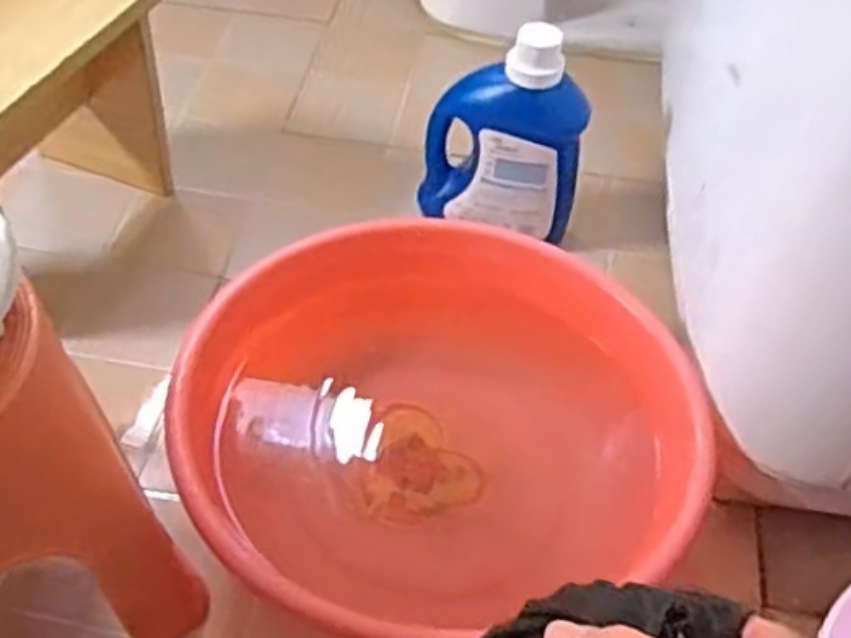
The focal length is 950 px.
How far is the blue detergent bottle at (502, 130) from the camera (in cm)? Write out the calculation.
Edges: (532, 21), (492, 226)
Actual size ≈ 23.7 cm
Size in the image = √((532 − 492)² + (226 − 21)²) = 209 px
Depth = focal length × actual size ÷ size in the image = 950 × 23.7 ÷ 209 = 107.7 cm
